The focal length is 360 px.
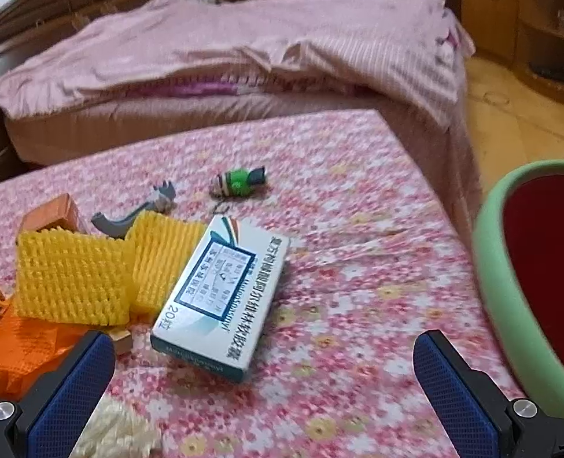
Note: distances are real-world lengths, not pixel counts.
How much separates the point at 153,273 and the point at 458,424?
18.8cm

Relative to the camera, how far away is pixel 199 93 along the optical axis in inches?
32.46

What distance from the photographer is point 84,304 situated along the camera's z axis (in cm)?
17.5

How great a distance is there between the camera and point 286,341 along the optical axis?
0.598ft

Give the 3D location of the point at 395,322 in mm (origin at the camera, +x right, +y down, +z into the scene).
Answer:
(61, 50, 180)

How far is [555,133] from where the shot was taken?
54.62 inches

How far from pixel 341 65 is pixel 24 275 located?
0.63 meters

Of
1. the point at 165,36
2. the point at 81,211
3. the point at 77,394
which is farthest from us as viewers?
the point at 165,36

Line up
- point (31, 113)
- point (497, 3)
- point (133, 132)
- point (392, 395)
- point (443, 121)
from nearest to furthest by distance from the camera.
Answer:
point (392, 395), point (443, 121), point (133, 132), point (31, 113), point (497, 3)

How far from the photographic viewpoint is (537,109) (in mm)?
1595

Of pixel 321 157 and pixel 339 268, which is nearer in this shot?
pixel 339 268

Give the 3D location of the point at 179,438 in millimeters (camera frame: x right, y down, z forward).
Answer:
(-48, 101, 146)

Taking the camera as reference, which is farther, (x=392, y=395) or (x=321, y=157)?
(x=321, y=157)

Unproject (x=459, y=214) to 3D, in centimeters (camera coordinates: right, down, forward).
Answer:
(36.4, -3.0, 67.2)

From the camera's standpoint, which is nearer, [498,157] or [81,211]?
[81,211]

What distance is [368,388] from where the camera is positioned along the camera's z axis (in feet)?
0.51

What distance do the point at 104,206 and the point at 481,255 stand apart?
1.011 feet

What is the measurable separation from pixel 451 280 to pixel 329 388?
96 mm

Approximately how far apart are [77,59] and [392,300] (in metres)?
1.83

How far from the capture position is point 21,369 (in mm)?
152

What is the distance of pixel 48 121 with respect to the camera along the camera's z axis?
3.623 feet

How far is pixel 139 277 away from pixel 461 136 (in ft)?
2.09

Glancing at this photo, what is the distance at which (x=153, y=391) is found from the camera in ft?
0.54
